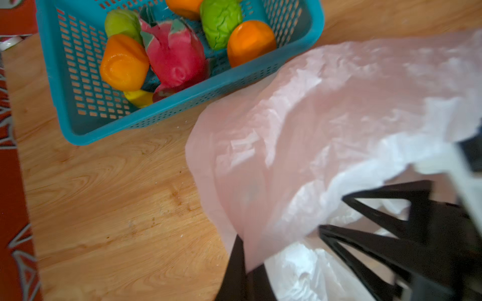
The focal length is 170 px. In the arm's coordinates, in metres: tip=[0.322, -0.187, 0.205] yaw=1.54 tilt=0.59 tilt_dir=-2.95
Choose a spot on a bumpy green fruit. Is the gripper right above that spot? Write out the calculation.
Bumpy green fruit: pixel (220, 23)
Where the gripper would land: (259, 190)
Gap right in the image ≈ -0.052 m
Gap up in the image ≈ 0.236 m
Image right, in the arm's axes = (cos(yaw), sin(yaw)) = (cos(1.54), sin(1.54)) = (0.031, 1.000)
Image up, in the arm's axes = (-sin(yaw), cos(yaw)) = (-1.000, 0.031)
Move = gap right · image right + gap up · image up = -0.052 · (0.031, 1.000) + 0.236 · (-1.000, 0.031) = (-0.238, -0.045) m
New position = tip + move = (0.322, -0.187) + (-0.238, -0.045) = (0.084, -0.232) m
Distance to move = √((-0.238)² + (-0.045)²) = 0.242 m
Lined up (within 0.02 m)? 0.242 ≥ 0.02, so no
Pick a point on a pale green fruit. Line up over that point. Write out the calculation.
Pale green fruit: pixel (122, 23)
Where the gripper would land: (259, 190)
Gap right in the image ≈ -0.211 m
Gap up in the image ≈ 0.249 m
Image right, in the arm's axes = (cos(yaw), sin(yaw)) = (cos(1.54), sin(1.54)) = (0.031, 1.000)
Image up, in the arm's axes = (-sin(yaw), cos(yaw)) = (-1.000, 0.031)
Move = gap right · image right + gap up · image up = -0.211 · (0.031, 1.000) + 0.249 · (-1.000, 0.031) = (-0.256, -0.203) m
New position = tip + move = (0.322, -0.187) + (-0.256, -0.203) = (0.066, -0.390) m
Distance to move = √((-0.256)² + (-0.203)²) = 0.327 m
Lined up already (within 0.02 m)? 0.327 ≥ 0.02, so no
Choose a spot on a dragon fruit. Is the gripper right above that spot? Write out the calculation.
Dragon fruit: pixel (174, 57)
Where the gripper would land: (259, 190)
Gap right in the image ≈ -0.108 m
Gap up in the image ≈ 0.176 m
Image right, in the arm's axes = (cos(yaw), sin(yaw)) = (cos(1.54), sin(1.54)) = (0.031, 1.000)
Image up, in the arm's axes = (-sin(yaw), cos(yaw)) = (-1.000, 0.031)
Move = gap right · image right + gap up · image up = -0.108 · (0.031, 1.000) + 0.176 · (-1.000, 0.031) = (-0.179, -0.103) m
New position = tip + move = (0.322, -0.187) + (-0.179, -0.103) = (0.143, -0.290) m
Distance to move = √((-0.179)² + (-0.103)²) = 0.207 m
Lined up (within 0.02 m)? 0.207 ≥ 0.02, so no
